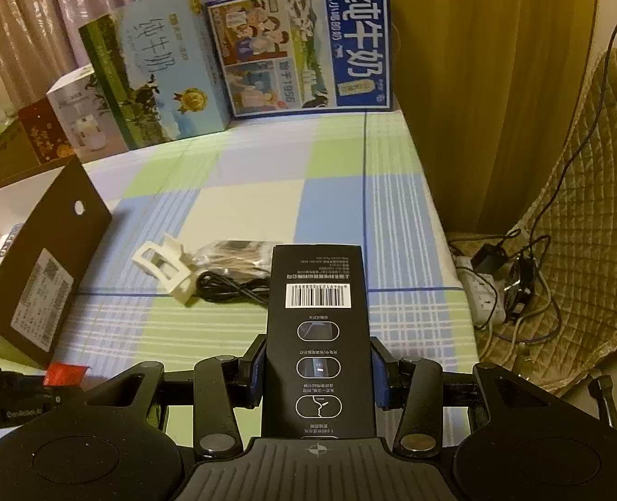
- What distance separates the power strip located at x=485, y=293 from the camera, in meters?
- 0.601 m or so.
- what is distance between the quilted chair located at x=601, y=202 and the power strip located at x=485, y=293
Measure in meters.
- It comes to 0.307 m.
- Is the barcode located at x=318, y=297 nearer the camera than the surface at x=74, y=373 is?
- yes
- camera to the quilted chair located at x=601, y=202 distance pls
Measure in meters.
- Maybe 0.467 m.
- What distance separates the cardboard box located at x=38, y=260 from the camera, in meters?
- About 0.298 m from the camera.
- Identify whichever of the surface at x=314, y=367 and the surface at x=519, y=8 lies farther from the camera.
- My answer is the surface at x=519, y=8.
